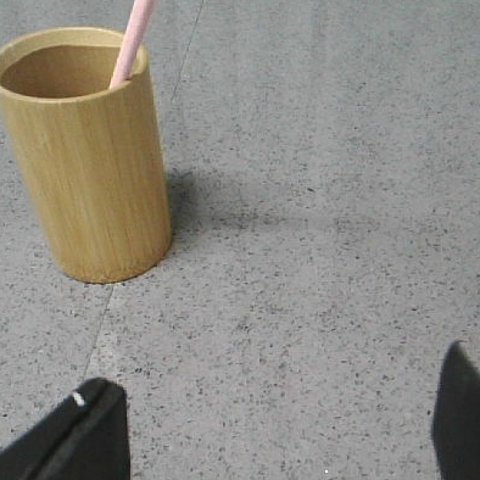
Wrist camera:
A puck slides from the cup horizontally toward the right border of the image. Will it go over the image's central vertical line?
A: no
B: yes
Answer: B
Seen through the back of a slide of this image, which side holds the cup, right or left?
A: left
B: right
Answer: B
